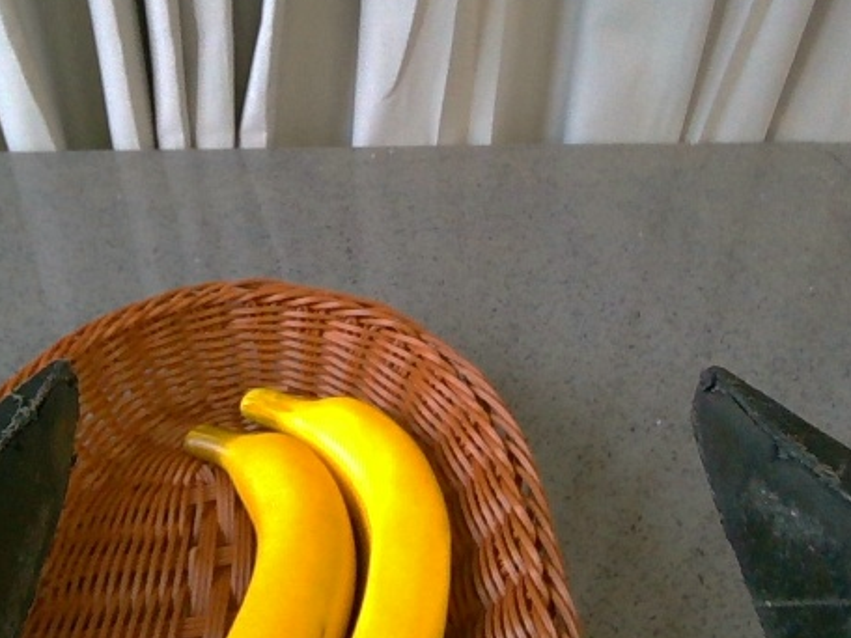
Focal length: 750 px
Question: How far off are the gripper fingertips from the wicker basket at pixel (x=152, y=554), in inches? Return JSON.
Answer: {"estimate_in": 10.5}

